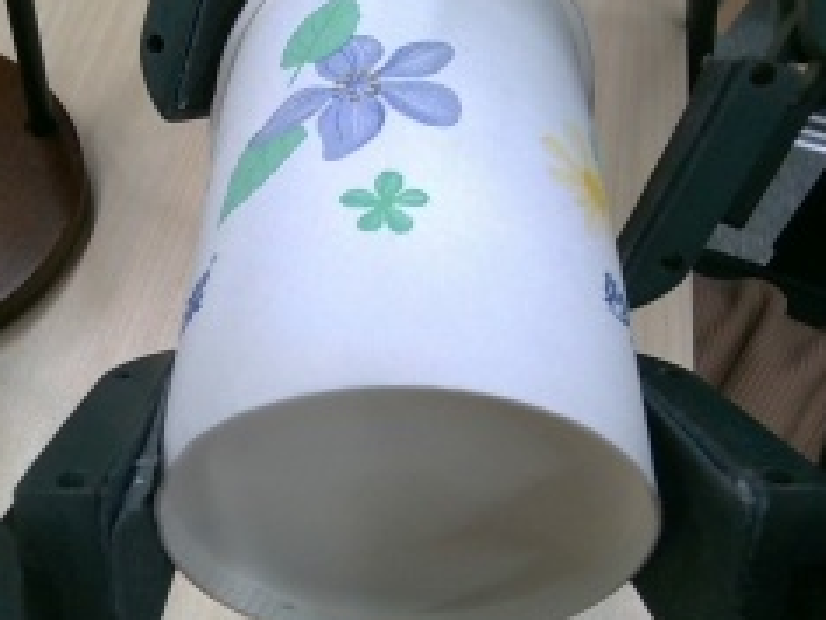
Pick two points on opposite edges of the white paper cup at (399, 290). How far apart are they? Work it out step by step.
Actual span ≈ 4.3 cm
Edge pixels: (194, 290), (621, 290)
Span in the image = 621 - 194 = 427 px
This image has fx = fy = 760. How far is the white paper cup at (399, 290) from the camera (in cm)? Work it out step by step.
Depth = focal length × actual span / span in the image = 760 × 4.3 / 427 = 7.7 cm
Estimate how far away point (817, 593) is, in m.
0.063
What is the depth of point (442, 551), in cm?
7.6
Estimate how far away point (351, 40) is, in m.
0.085
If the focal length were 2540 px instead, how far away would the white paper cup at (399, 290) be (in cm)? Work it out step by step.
Depth = focal length × actual span / span in the image = 2540 × 4.3 / 427 = 25.6 cm
